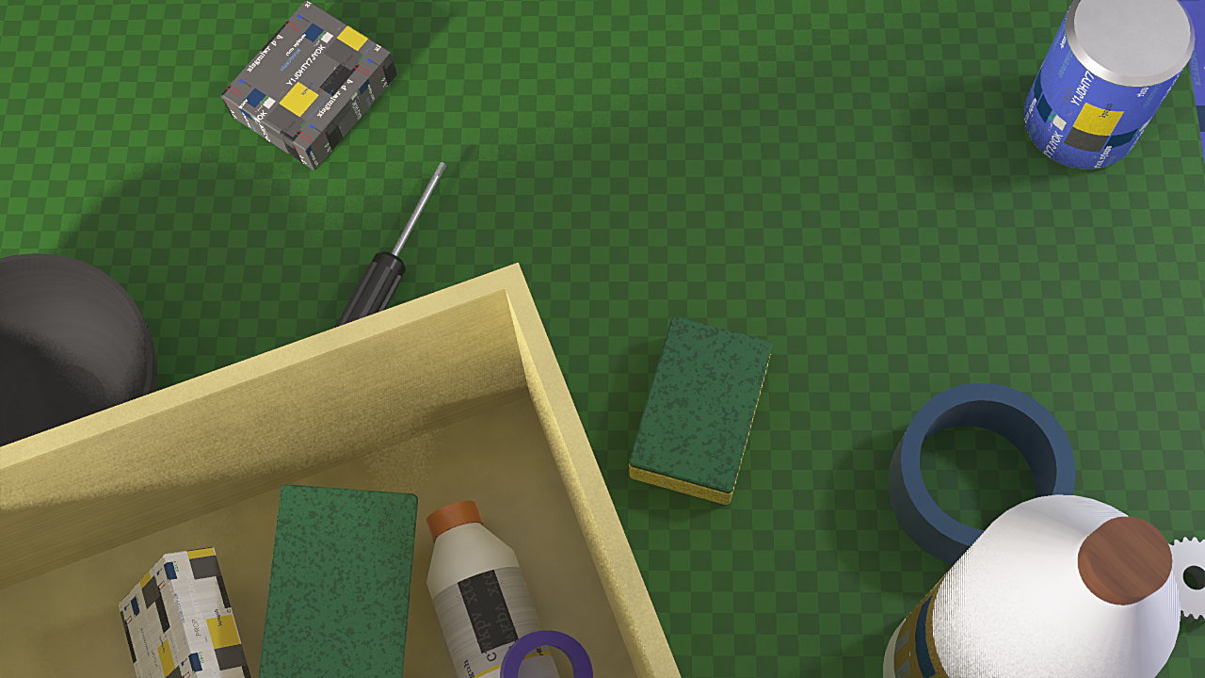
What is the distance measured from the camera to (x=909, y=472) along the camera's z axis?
82.2 cm

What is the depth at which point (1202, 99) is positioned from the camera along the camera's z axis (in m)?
1.737

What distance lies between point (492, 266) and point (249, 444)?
0.206m

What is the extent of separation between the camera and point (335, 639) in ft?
2.493

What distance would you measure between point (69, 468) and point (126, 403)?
2.05 inches

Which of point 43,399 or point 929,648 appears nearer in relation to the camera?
point 929,648

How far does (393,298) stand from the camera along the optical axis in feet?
3.022

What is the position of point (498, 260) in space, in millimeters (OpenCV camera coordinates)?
(-66, -50, 928)

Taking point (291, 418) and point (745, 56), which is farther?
point (745, 56)

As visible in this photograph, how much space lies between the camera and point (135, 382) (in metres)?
0.890

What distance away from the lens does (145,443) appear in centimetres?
74.7

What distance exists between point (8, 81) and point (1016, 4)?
677mm

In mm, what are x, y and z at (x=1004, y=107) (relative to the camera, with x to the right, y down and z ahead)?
(262, -150, 957)

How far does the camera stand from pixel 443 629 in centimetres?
80.8

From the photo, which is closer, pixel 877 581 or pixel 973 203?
pixel 877 581

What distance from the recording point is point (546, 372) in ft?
2.361

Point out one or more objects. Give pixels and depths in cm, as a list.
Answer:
- bottle (481,596): 79.7 cm
- can (1106,78): 84.1 cm

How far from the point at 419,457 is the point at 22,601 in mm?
244
